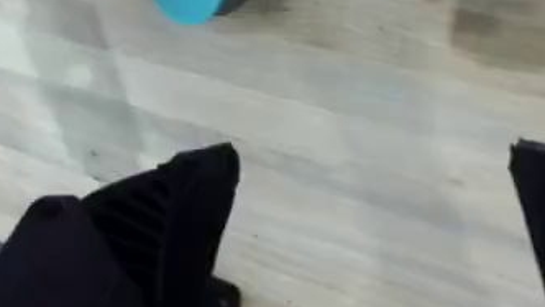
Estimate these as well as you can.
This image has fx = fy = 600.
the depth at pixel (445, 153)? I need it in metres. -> 0.403 metres
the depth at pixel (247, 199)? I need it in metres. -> 0.521 metres
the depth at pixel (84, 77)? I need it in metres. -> 0.570 metres
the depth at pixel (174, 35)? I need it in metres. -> 0.493 metres
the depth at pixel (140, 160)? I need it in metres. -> 0.575 metres
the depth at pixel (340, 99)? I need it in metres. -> 0.432 metres
